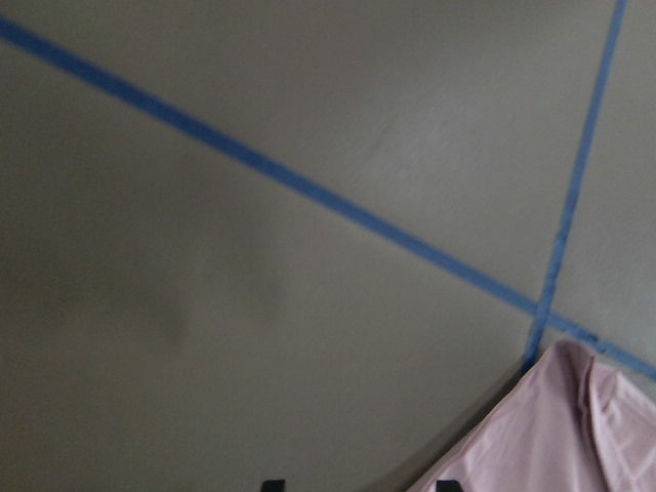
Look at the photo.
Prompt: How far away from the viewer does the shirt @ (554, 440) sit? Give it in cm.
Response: The camera is separated from the shirt @ (554, 440) by 29.6 centimeters.

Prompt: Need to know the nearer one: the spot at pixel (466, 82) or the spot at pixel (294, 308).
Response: From the camera's viewpoint, the closer of the spot at pixel (466, 82) and the spot at pixel (294, 308) is the spot at pixel (294, 308).

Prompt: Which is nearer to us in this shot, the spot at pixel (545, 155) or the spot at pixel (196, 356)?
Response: Comparing the spot at pixel (545, 155) with the spot at pixel (196, 356), the nearer to the camera is the spot at pixel (196, 356).

